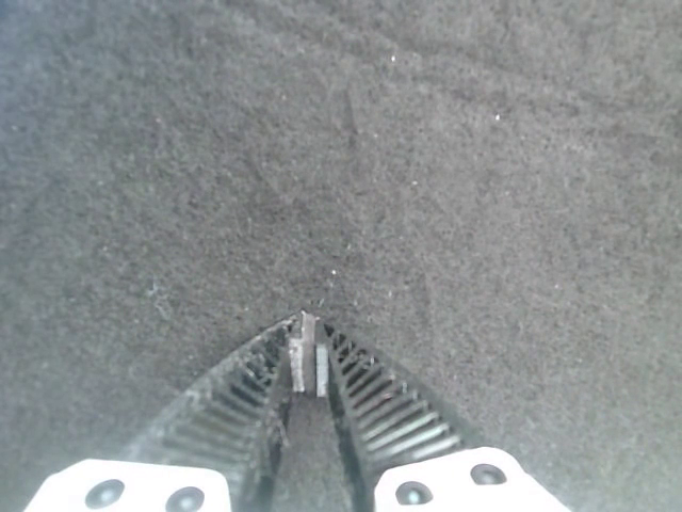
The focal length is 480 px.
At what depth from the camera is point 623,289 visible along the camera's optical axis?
0.12 metres

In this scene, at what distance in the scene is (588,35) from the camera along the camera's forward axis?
0.12 metres

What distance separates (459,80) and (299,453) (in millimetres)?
104

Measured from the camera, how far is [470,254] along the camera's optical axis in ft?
0.40

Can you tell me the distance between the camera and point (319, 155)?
0.12 meters

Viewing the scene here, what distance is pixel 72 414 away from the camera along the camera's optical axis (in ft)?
0.42

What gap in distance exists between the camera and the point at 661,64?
0.389 ft

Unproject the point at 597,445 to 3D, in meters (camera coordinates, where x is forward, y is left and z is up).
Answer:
(0.127, -0.068, -0.051)

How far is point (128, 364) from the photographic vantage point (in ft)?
0.41

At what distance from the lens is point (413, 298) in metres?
0.12

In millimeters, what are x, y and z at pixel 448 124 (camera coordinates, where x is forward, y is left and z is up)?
(122, -28, 31)

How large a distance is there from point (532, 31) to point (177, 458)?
0.12m

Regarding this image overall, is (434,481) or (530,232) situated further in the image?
(530,232)

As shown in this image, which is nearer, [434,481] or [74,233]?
[434,481]

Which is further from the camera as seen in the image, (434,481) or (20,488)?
(20,488)

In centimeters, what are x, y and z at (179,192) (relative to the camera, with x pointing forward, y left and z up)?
(12.4, 4.0, 1.4)

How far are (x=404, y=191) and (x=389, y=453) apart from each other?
6.3cm

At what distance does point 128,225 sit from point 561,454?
0.417 feet

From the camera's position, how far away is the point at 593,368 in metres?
0.12

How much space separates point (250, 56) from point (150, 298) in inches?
2.62

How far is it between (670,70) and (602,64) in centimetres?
1.7
